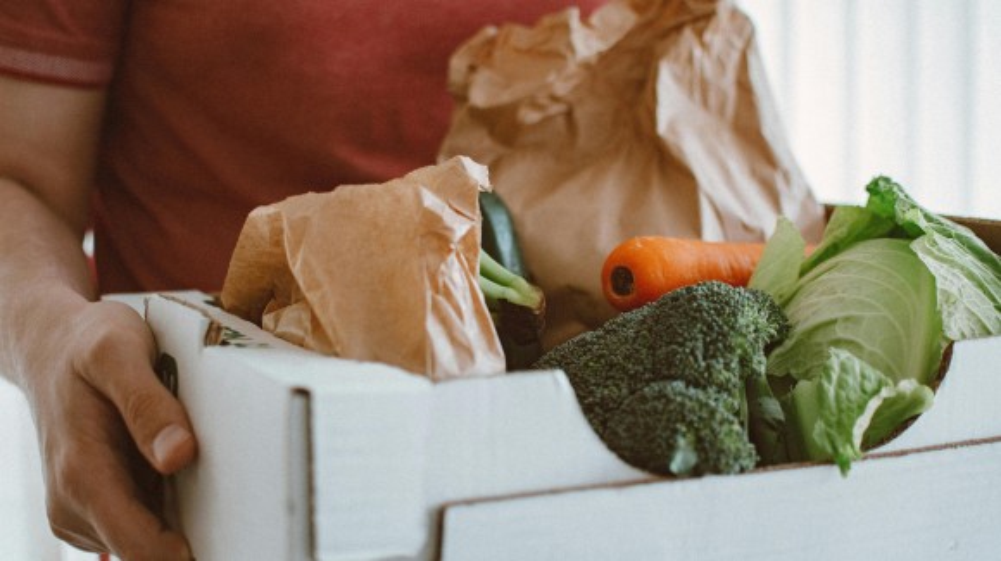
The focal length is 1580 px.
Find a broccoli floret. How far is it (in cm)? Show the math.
Position in the image: (684, 356)
Edges: (587, 416), (787, 323)
Span in pixels = √((787 − 587)² + (416 − 323)²) = 221 px
True span ≈ 10.7 cm
Depth = focal length × true span ÷ span in pixels = 1580 × 10.7 ÷ 221 = 76.5 cm
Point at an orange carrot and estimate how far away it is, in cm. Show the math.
Position in the image: (672, 266)
Edges: (601, 278), (763, 249)
Span in pixels = √((763 − 601)² + (278 − 249)²) = 165 px
True span ≈ 10.8 cm
Depth = focal length × true span ÷ span in pixels = 1580 × 10.8 ÷ 165 = 103.4 cm
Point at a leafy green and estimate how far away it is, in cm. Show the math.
Position in the image: (865, 315)
Edges: (770, 354), (934, 299)
Span in pixels = √((934 − 770)² + (354 − 299)²) = 173 px
True span ≈ 9.5 cm
Depth = focal length × true span ÷ span in pixels = 1580 × 9.5 ÷ 173 = 86.8 cm
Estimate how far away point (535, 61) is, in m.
1.187
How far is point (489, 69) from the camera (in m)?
1.199
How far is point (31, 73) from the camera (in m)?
1.103
